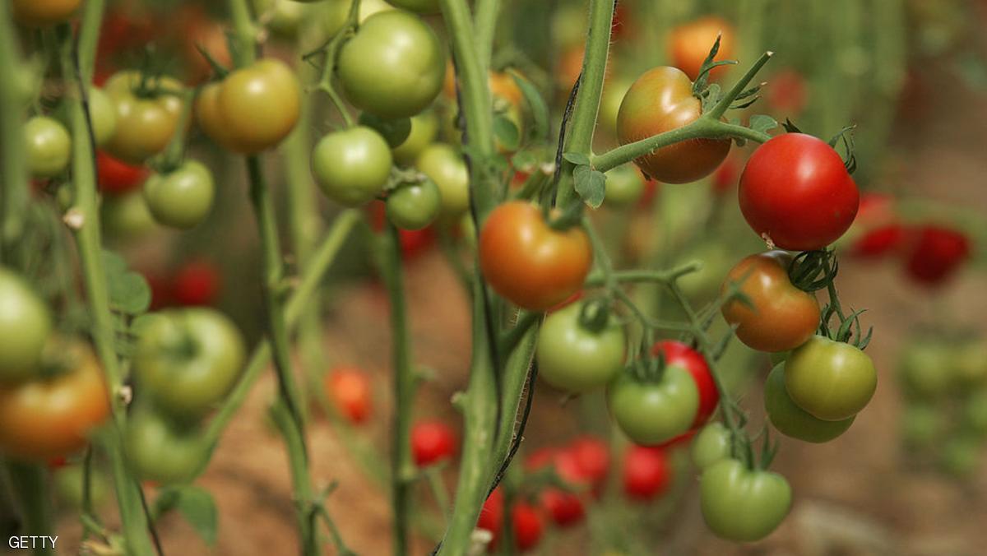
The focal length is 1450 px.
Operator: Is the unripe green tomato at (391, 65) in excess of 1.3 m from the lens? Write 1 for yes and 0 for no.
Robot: 0
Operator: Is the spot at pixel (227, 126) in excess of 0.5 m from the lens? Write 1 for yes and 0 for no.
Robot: 1
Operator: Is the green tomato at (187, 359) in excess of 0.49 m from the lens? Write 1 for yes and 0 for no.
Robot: 1
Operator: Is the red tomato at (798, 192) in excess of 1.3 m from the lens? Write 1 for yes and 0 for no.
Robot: 0
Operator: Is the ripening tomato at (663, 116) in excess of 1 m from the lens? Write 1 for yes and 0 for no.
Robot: 0
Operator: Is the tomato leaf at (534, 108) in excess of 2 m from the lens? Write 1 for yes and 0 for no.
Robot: 0
